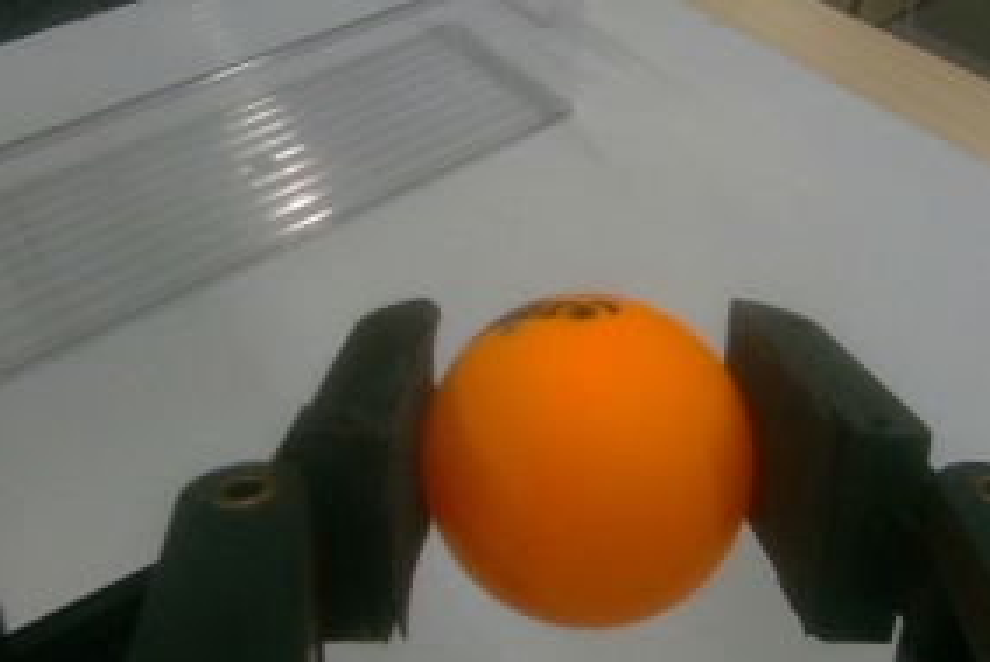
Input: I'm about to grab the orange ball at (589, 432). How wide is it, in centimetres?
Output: 3.4 centimetres
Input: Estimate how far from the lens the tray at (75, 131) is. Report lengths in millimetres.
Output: 200 millimetres
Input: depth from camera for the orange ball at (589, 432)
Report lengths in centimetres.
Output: 7.2 centimetres
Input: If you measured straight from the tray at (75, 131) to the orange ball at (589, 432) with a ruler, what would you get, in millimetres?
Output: 187 millimetres
